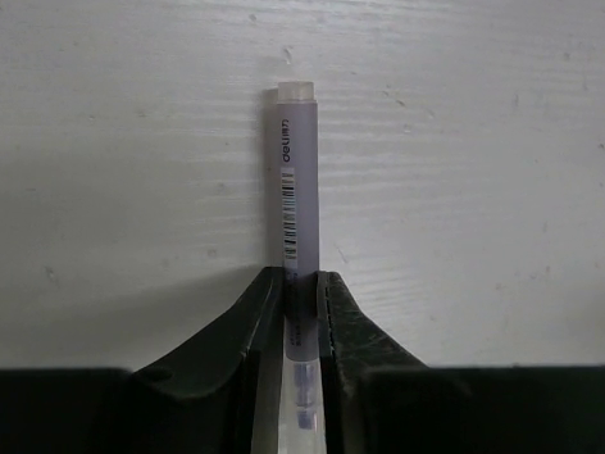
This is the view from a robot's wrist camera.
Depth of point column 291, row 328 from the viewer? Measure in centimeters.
14.7cm

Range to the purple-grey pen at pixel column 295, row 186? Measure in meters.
0.141m

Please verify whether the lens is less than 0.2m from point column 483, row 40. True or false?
True

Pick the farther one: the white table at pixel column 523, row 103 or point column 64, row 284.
The white table at pixel column 523, row 103

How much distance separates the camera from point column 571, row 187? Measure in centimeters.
18.5cm

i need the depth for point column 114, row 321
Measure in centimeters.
14.8cm

